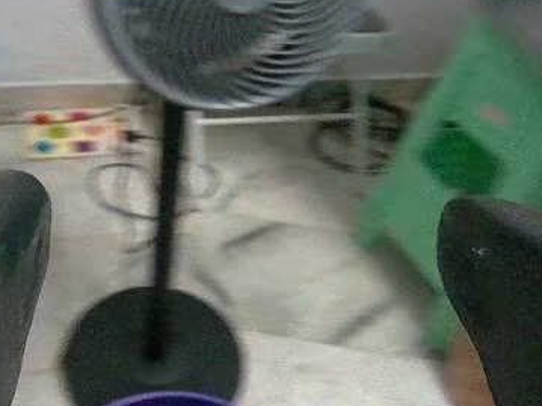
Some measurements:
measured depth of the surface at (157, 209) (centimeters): 79.7
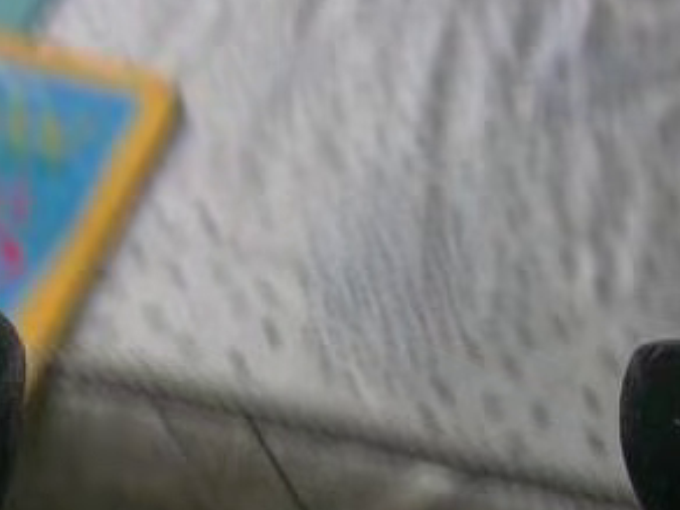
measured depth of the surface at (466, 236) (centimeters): 38.0
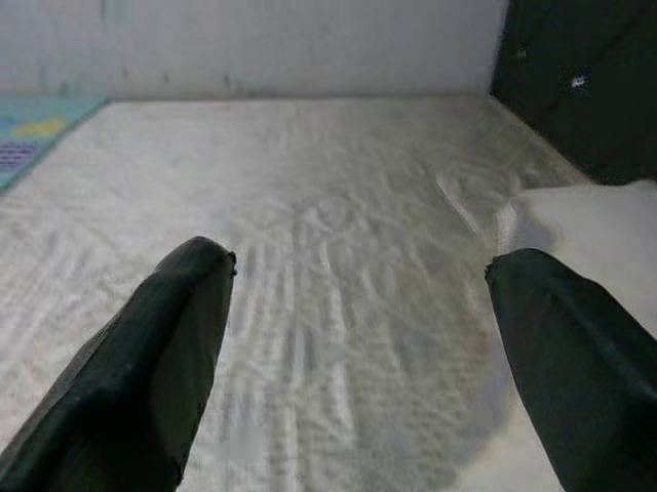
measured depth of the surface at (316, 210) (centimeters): 79.9
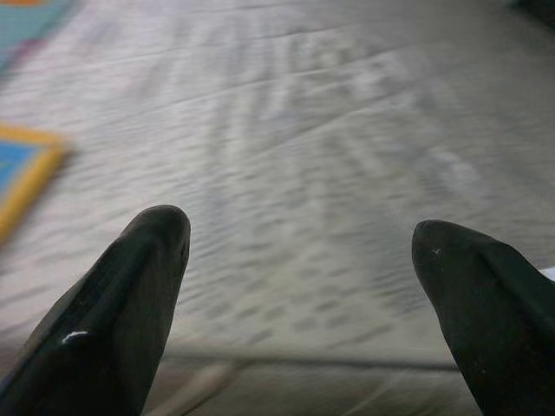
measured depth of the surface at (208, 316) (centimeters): 20.0
